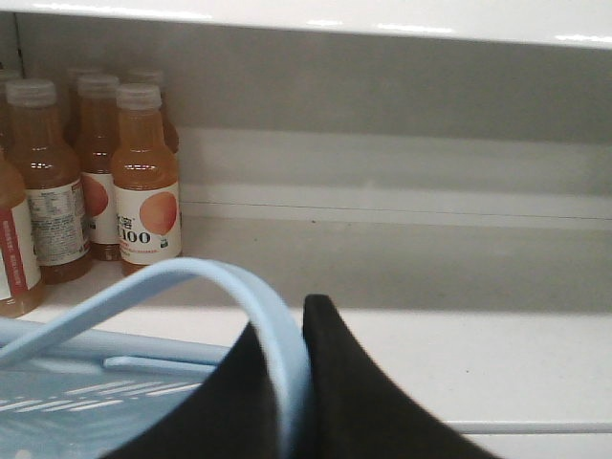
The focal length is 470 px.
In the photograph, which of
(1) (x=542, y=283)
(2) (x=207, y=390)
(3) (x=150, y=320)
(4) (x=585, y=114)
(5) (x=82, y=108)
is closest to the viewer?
(2) (x=207, y=390)

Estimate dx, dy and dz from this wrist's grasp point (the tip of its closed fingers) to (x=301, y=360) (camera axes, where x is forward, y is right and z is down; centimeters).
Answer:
(-2.9, 0.1, -0.1)

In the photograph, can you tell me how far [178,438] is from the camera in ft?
0.20

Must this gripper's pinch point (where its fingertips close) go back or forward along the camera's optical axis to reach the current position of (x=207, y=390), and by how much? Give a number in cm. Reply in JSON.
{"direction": "back", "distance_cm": 4.5}

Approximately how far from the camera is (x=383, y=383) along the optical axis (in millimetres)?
79

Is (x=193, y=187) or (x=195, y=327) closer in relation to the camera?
(x=195, y=327)

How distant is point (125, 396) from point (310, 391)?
211mm

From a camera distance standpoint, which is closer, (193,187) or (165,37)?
(165,37)

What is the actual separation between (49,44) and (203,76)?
179 millimetres

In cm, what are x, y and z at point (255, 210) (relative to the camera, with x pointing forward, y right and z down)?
(65.2, -5.6, 0.0)

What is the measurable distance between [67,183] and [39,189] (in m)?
0.02

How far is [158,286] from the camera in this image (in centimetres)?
12.3

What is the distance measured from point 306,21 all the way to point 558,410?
355 mm

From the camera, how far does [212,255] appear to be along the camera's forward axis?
536 mm

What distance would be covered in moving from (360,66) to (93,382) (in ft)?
1.56

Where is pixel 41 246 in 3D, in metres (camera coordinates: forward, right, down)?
(0.457, -0.245, 0.034)

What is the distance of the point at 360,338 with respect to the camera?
1.416 ft

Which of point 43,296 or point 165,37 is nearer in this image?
point 43,296

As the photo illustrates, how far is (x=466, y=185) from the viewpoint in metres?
0.65

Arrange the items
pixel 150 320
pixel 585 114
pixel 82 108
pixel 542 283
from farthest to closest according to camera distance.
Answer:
pixel 585 114 → pixel 542 283 → pixel 82 108 → pixel 150 320

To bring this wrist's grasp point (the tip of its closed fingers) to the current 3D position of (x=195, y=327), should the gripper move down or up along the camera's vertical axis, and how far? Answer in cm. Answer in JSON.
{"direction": "down", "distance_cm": 7.3}

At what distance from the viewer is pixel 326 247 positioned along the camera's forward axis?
0.58 m

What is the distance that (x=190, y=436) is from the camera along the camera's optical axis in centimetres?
6.1

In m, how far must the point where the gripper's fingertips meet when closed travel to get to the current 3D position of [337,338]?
0.03

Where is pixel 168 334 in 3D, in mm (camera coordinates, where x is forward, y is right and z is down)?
(409, -110, 106)

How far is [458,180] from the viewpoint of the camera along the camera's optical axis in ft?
2.13
